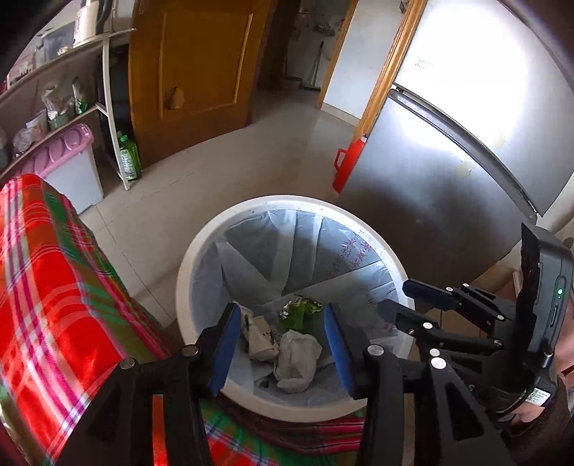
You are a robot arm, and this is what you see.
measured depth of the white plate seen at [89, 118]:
not in frame
the point at [343, 417] distance from lens:
19.1 centimetres
pixel of the crumpled white tissue:
[296, 358]
